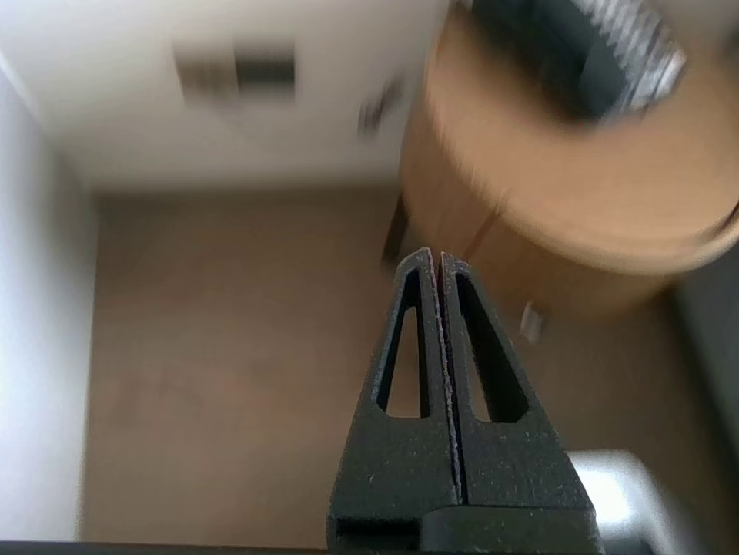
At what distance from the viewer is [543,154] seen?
514 millimetres

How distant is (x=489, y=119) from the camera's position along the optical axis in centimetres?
52.6

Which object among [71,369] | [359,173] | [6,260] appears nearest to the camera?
[6,260]

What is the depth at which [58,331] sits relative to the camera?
853 millimetres

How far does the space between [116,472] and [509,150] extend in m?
0.867

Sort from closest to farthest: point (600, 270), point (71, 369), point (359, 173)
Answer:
point (600, 270) → point (71, 369) → point (359, 173)

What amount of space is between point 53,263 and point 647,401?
1171 millimetres

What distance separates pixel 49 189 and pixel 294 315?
47.7 centimetres

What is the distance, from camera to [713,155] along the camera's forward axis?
543 millimetres

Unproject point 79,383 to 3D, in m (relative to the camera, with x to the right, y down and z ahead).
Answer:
(-0.520, 0.191, 0.919)

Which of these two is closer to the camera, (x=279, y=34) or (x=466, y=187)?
(x=466, y=187)

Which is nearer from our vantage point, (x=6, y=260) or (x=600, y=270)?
(x=600, y=270)

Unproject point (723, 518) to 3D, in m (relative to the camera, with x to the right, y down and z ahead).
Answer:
(0.715, 0.487, 0.958)

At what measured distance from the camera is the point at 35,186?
0.816 meters

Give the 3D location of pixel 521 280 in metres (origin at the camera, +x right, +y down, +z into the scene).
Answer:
(0.169, 0.004, 0.547)

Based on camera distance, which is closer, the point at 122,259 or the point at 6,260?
the point at 6,260

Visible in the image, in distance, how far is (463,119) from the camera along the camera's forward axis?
0.520 metres

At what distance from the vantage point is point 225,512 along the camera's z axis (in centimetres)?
90.4

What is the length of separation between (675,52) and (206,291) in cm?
88.2

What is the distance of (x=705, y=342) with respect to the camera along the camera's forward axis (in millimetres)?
956

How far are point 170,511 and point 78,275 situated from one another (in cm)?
46.3

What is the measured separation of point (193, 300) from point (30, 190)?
339mm

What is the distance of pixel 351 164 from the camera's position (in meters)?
1.075
